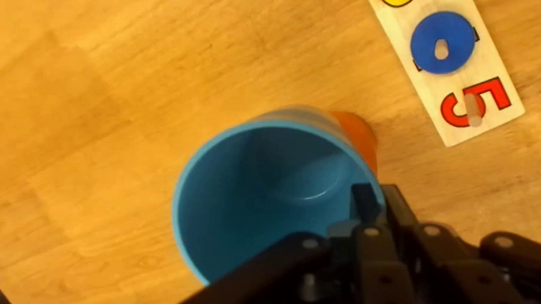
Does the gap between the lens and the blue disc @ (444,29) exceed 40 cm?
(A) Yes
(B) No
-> (B) No
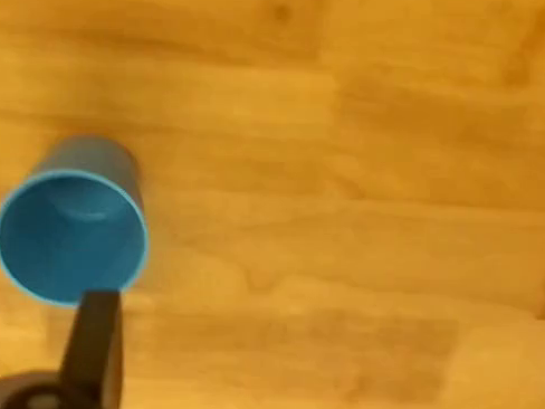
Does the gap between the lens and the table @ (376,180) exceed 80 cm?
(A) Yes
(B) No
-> (B) No
